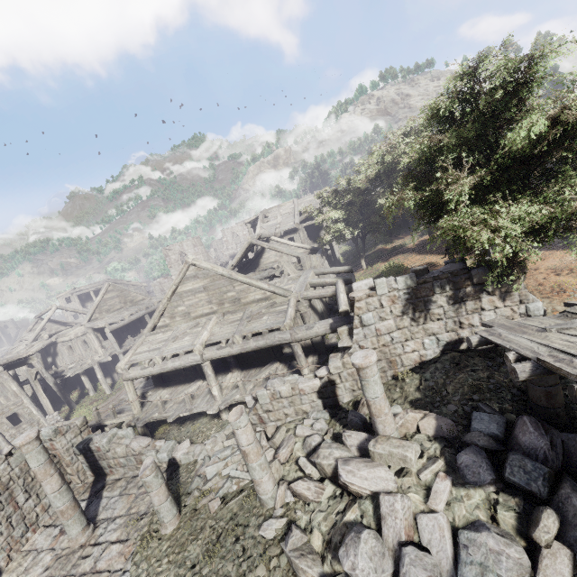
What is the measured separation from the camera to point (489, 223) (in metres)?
6.13

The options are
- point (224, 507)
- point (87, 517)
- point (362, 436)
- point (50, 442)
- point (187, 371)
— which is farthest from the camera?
point (187, 371)

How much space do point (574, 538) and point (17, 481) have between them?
50.5ft

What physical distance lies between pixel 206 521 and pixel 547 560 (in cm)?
779

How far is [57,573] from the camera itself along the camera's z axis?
8547 millimetres

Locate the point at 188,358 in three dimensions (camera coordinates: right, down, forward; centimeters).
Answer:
(-442, 310, 1279)

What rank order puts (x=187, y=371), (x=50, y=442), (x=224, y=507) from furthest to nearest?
(x=187, y=371) > (x=50, y=442) > (x=224, y=507)

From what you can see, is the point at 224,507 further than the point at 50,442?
No

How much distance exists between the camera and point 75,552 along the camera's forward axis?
908cm

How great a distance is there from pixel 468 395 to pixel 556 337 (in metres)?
2.65

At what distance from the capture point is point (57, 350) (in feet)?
93.9

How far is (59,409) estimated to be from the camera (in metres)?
24.2

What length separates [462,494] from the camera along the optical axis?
5391mm

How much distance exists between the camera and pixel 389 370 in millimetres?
9234

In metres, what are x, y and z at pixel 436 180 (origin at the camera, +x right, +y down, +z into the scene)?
(4.51, -3.28, 8.77)

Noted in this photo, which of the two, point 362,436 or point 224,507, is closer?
point 362,436

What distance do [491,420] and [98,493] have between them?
13804 millimetres

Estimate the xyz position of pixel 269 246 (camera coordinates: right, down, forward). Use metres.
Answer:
(-1.53, -3.30, 22.73)

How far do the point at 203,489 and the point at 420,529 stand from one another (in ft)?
22.4

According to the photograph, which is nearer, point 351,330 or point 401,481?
point 401,481

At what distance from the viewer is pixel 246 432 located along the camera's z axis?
724 cm

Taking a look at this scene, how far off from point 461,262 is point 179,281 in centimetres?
1224

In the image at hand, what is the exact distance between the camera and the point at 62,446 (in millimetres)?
11633
